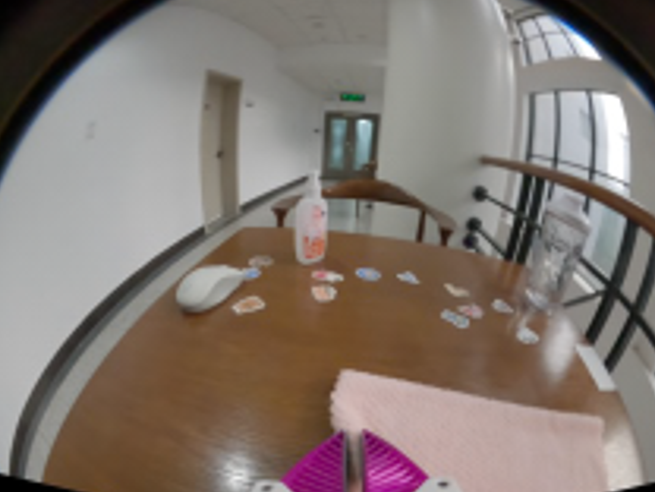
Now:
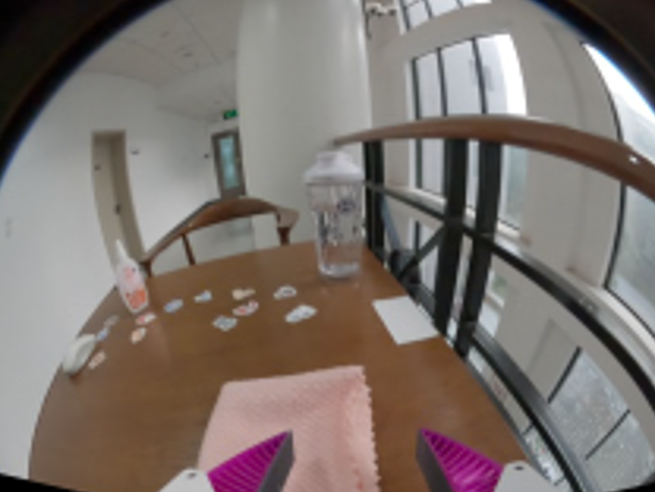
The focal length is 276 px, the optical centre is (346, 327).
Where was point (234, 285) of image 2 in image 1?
[441, 277]
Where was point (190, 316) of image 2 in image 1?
[401, 295]
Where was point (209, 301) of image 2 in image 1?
[417, 285]
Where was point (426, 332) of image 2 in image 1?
[610, 383]
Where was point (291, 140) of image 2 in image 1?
[439, 143]
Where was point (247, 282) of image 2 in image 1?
[452, 279]
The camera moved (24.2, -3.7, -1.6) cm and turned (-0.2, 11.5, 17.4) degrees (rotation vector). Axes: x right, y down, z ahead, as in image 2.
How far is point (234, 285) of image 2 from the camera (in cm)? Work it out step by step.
Match in image 1: (441, 277)
Lens distortion: too large to triangulate
Depth by eye ~ 48.0 cm
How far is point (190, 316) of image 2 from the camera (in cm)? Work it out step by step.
Match in image 1: (401, 295)
Lens distortion: too large to triangulate
Depth by eye ~ 40.2 cm
